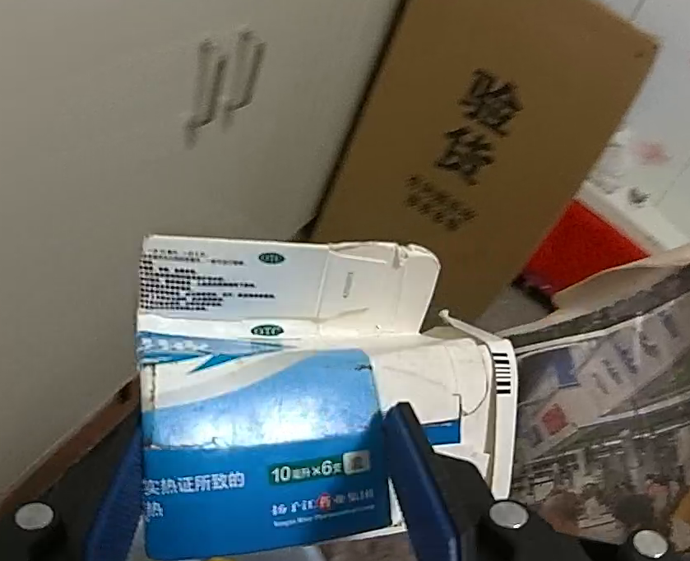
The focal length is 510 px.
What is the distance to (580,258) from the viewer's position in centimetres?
129.4

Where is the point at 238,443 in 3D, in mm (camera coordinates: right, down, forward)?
(-23, 36, 105)

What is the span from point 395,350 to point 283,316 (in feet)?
0.121

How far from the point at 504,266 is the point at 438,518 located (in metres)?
1.012

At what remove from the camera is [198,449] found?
0.101m

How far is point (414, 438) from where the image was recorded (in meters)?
0.103

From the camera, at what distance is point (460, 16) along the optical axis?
31.27 inches

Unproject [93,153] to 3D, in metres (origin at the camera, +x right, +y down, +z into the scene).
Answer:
(-0.215, -0.113, 0.391)

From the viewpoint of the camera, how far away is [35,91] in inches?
11.45

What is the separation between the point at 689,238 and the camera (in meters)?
1.417

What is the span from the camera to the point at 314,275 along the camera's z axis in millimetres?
149

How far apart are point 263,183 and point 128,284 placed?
30.0 centimetres

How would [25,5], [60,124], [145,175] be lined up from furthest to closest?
[145,175]
[60,124]
[25,5]

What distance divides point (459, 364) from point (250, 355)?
0.197 ft

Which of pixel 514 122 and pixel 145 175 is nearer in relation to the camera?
pixel 145 175

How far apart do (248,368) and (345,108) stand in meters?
0.901

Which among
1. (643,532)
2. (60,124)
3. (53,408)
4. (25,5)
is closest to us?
(643,532)

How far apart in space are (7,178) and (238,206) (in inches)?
18.04

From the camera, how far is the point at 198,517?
0.321ft

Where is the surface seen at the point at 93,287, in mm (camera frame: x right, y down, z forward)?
(-279, 7, 516)

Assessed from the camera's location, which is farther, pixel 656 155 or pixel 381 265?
pixel 656 155

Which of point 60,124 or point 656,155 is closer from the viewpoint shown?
point 60,124

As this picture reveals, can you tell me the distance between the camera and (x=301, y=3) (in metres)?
0.555
